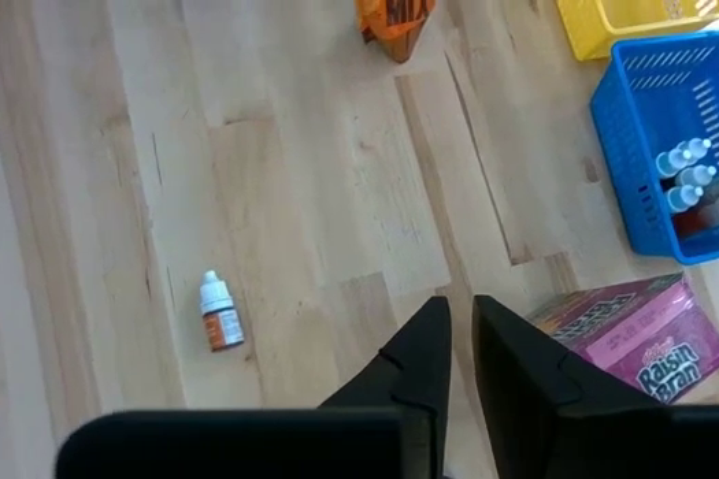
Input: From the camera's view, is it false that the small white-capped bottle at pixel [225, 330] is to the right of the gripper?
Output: yes
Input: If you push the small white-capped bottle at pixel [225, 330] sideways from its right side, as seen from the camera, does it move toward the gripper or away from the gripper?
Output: away from the gripper
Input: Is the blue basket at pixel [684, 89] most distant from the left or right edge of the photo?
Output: left
